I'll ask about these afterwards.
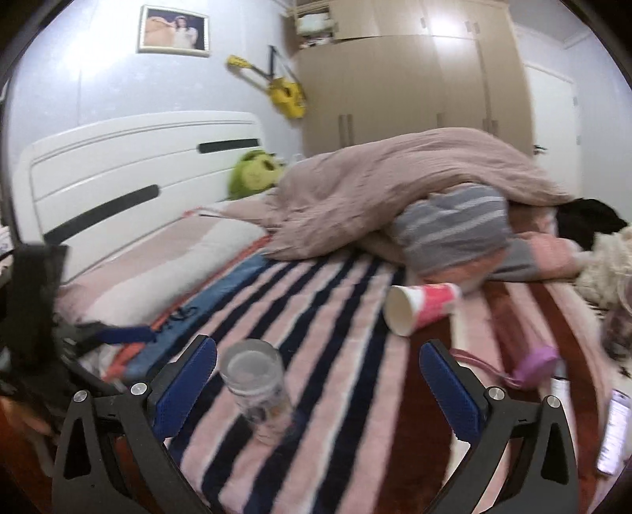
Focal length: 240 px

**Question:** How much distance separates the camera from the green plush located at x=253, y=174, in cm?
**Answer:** Roughly 116.5 centimeters.

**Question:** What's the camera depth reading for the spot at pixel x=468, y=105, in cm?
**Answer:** 134.9 centimeters, roughly.

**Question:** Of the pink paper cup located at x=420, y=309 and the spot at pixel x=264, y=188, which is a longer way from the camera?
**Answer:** The spot at pixel x=264, y=188 is more distant.

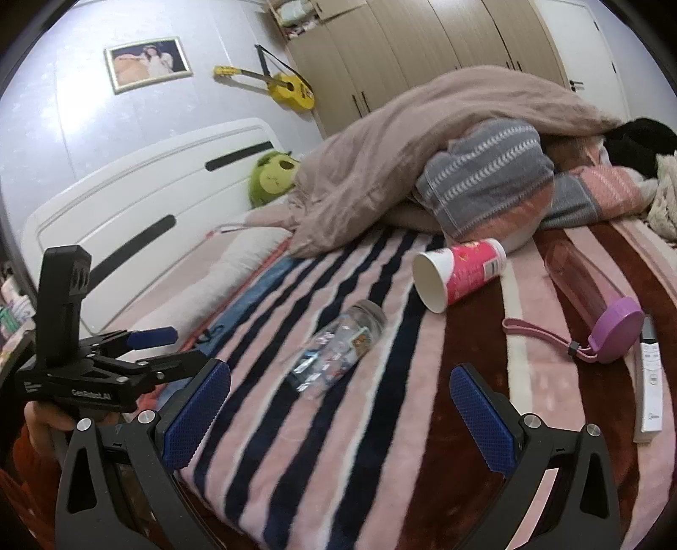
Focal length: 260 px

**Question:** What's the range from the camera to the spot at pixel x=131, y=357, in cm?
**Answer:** It's roughly 36.6 centimeters from the lens.

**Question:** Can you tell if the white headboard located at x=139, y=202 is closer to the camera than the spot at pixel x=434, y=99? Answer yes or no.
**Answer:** No.

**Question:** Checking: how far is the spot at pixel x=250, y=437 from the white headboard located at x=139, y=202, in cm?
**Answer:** That's roughly 93.3 centimeters.

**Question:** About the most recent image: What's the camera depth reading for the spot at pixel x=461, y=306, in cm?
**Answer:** Estimated at 31.1 centimeters.

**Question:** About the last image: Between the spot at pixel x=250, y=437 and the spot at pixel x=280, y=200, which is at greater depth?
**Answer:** I think the spot at pixel x=280, y=200.

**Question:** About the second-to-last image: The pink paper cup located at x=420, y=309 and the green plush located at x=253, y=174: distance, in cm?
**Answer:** 110.0 centimeters or so.

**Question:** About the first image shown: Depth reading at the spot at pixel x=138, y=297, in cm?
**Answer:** Approximately 39.8 centimeters.

